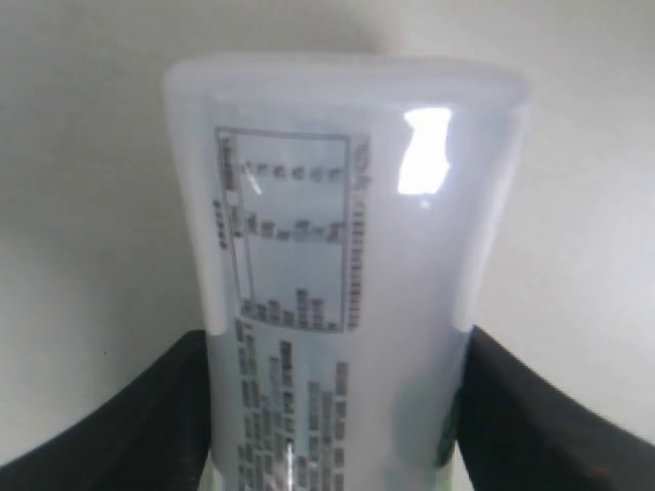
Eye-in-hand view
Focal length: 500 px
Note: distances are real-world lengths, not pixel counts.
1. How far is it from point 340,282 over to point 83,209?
about 9.3 centimetres
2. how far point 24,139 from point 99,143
about 1.9 centimetres
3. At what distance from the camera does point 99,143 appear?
about 13.3 centimetres
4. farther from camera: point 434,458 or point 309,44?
point 309,44
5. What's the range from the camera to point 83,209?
about 14.0 centimetres
